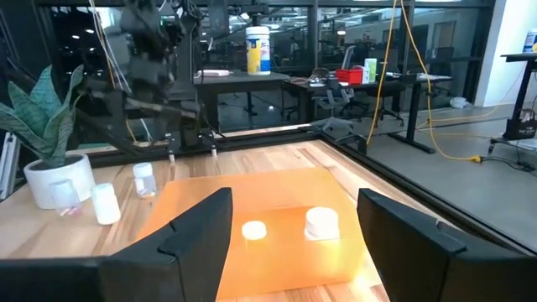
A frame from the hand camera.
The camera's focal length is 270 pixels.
<question>the move from the bottle at (103,194) to the white pot at (75,171) in camera left/right, up/down, forward/back? Report lengths in cm.</question>
<answer>9.2 cm to the left / 3.1 cm up / 6.5 cm forward</answer>
<question>Which direction must the white cap at (64,195) be moved, horizontally, to be centred in the photograph?</question>
<answer>Right</answer>
